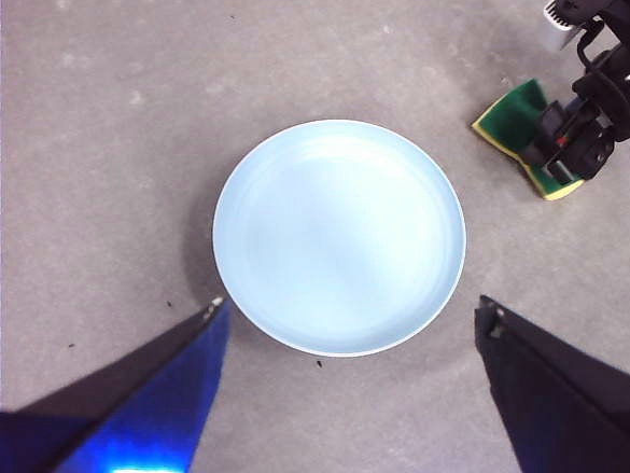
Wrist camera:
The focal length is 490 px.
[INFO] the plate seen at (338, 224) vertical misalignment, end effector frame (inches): down 3
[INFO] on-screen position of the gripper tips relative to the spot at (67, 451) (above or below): above
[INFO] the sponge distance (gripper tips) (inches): 14
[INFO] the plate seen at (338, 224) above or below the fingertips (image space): above
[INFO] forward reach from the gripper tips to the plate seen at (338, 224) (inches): 11
